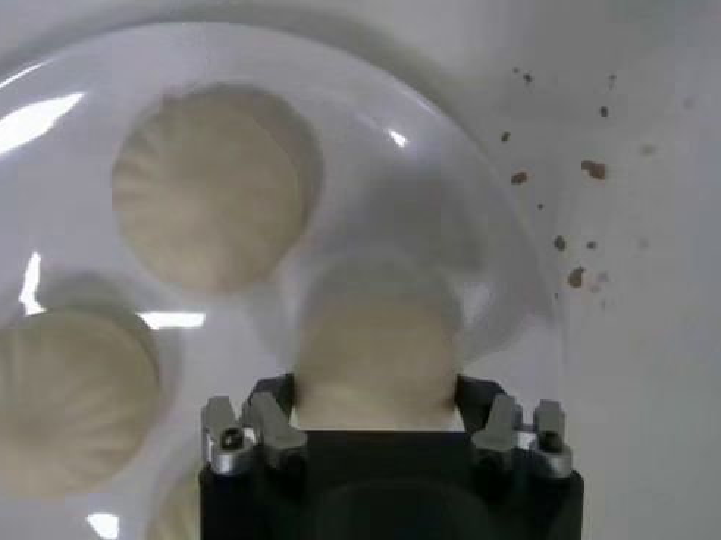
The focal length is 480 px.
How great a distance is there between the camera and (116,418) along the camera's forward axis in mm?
193

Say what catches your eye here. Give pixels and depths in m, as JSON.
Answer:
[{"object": "baozi", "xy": [373, 352], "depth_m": 0.226}]

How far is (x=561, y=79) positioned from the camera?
24.1 centimetres

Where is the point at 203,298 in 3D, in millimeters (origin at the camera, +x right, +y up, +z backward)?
(-75, -14, -228)

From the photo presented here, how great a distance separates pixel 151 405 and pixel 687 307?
0.28 m

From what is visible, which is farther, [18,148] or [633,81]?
[633,81]

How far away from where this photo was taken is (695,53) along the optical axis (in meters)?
0.25

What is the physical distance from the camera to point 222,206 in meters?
0.20

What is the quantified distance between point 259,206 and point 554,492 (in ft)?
0.50

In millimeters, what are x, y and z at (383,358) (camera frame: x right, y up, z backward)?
(11, -42, -225)

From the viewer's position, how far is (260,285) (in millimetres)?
231

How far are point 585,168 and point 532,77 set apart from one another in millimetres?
53

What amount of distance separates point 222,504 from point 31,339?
0.386 ft

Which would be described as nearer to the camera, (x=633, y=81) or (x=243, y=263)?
(x=243, y=263)

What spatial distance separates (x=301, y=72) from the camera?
0.20m

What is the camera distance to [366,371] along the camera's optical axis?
0.22 metres

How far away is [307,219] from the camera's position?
0.23m

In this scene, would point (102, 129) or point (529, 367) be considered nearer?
point (102, 129)
